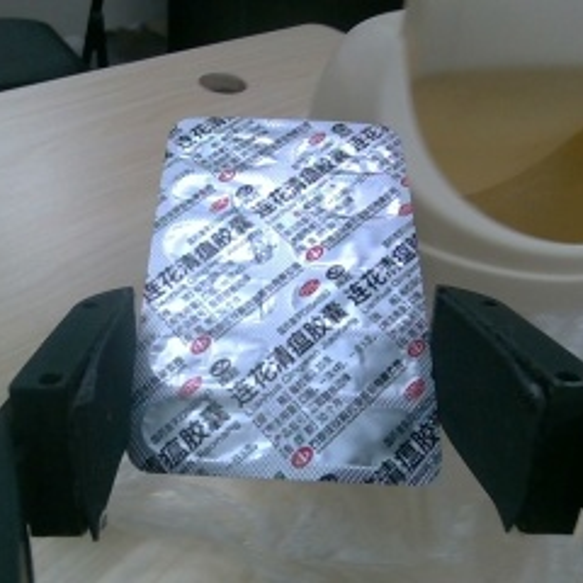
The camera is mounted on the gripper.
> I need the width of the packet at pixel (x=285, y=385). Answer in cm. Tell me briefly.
The span of the packet at pixel (x=285, y=385) from edge to edge is 5.2 centimetres.
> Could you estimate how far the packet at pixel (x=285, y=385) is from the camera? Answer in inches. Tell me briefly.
The packet at pixel (x=285, y=385) lies at roughly 3.6 inches from the camera.
